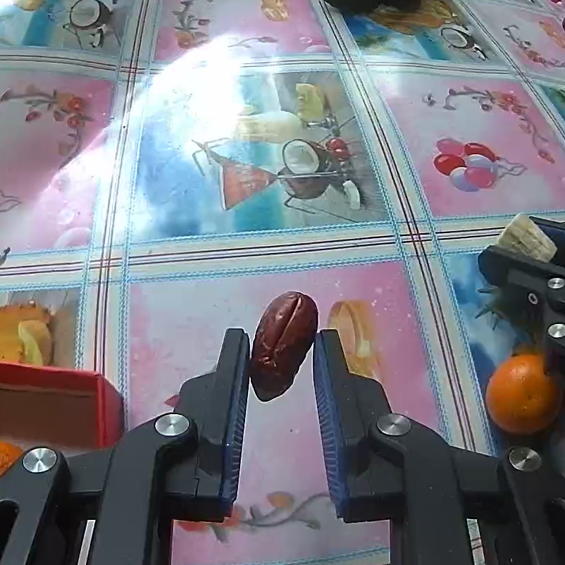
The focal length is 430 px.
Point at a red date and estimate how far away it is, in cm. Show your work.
Location: (282, 343)
Edges: (254, 334), (305, 357)
Span in the image = √((305 − 254)² + (357 − 334)²) = 56 px
Real span ≈ 1.6 cm
Depth = focal length × real span / span in the image = 430 × 1.6 / 56 = 12.3 cm
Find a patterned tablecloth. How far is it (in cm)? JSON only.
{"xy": [212, 118], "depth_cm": 24.6}
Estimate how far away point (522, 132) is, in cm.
25.9
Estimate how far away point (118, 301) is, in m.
0.183
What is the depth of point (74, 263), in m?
0.192
